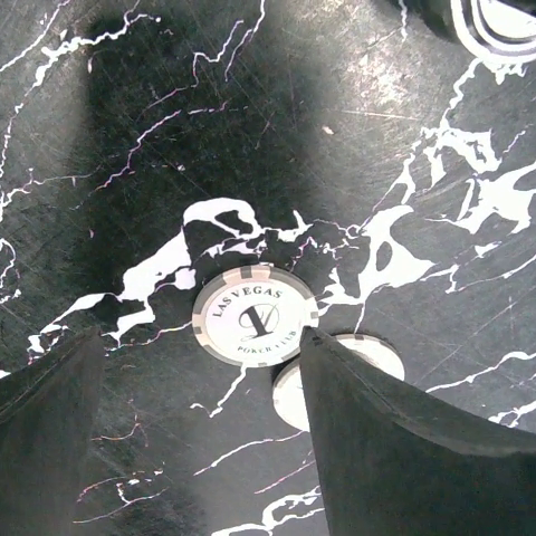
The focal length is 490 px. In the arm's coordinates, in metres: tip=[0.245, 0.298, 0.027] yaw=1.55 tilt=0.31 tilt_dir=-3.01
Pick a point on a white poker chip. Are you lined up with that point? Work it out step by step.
White poker chip: at (256, 304)
Where the gripper would land: (201, 320)
Error right in the image ≈ 0.017 m
Error up in the image ≈ 0.008 m
Image right, in the arm's axes = (cos(yaw), sin(yaw)) = (cos(1.55), sin(1.55)) = (0.021, 1.000)
Image up, in the arm's axes = (-sin(yaw), cos(yaw)) = (-1.000, 0.021)
Move = error right · image right + error up · image up = 0.017 · (0.021, 1.000) + 0.008 · (-1.000, 0.021) = (-0.008, 0.017) m
Target = tip + move = (0.245, 0.298) + (-0.008, 0.017) = (0.237, 0.315) m
Distance to move = √((-0.008)² + 0.017²) = 0.019 m
Lined up (within 0.02 m)? 0.019 < 0.02, so yes
